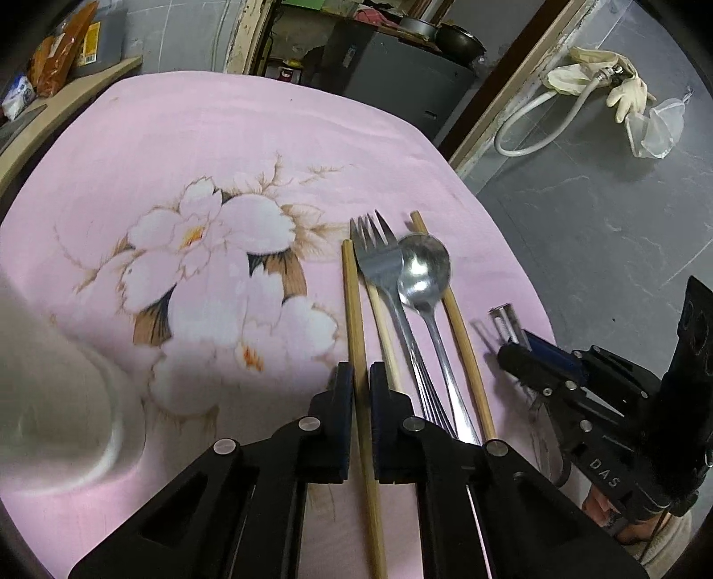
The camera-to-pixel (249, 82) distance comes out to 22.7 cm.
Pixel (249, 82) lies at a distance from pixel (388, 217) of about 24.9 cm.
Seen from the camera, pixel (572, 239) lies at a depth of 55.0 cm.
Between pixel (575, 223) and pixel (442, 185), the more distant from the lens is pixel (575, 223).
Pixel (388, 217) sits 19.4 cm from the camera.
